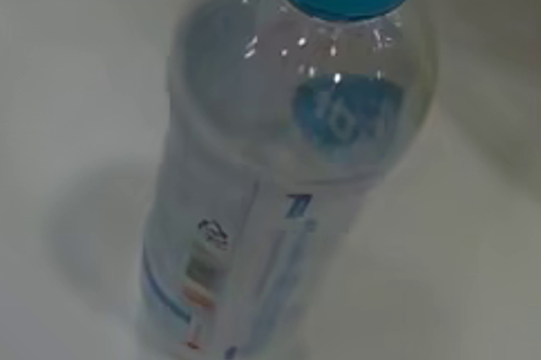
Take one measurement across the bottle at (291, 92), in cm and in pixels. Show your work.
Real size ≈ 5.9 cm
Edges: (180, 23), (396, 158)
Size in the image = √((396 - 180)² + (158 - 23)²) = 255 px
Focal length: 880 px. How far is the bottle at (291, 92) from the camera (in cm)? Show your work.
Distance = focal length · real size / size in the image = 880 · 5.9 / 255 = 20.4 cm
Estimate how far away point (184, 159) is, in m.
0.22
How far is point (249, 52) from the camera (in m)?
0.19
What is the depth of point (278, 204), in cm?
21.2
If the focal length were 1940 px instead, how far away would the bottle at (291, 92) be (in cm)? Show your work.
Distance = focal length · real size / size in the image = 1940 · 5.9 / 255 = 44.9 cm
